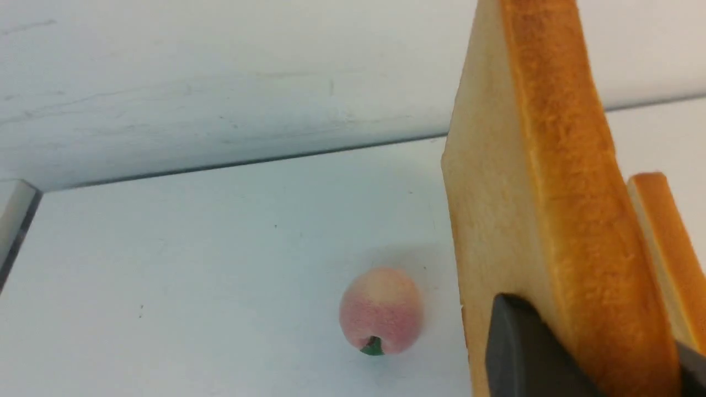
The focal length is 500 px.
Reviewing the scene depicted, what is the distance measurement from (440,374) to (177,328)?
28.7 centimetres

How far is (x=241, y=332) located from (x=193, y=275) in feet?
0.327

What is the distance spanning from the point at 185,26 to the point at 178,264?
0.883 feet

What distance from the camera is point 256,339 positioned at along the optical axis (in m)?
0.513

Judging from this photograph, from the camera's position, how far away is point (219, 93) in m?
0.568

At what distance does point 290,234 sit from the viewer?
22.44 inches

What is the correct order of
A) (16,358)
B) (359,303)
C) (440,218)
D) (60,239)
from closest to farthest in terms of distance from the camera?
(359,303)
(440,218)
(16,358)
(60,239)

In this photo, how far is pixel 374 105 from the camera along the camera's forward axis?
1.887ft

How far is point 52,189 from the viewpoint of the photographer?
2.460ft

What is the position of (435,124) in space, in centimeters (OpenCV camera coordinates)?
(9.6, -9.7, 59.8)

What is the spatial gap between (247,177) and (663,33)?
1.572 feet

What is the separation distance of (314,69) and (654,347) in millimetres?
486

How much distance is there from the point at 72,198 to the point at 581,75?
0.744 meters

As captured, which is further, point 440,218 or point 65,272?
point 65,272

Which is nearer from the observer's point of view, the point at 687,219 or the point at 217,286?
the point at 687,219

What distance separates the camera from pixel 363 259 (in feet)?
1.732

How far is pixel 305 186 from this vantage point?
23.69 inches

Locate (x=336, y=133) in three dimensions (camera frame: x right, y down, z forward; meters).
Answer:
(-0.024, -0.088, 0.618)

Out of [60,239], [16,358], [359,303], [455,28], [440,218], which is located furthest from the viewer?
[60,239]

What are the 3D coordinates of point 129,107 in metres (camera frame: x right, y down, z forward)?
(-0.267, -0.115, 0.592)

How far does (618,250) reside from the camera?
93 mm

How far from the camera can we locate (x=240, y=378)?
19.53 inches

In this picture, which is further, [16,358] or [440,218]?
[16,358]
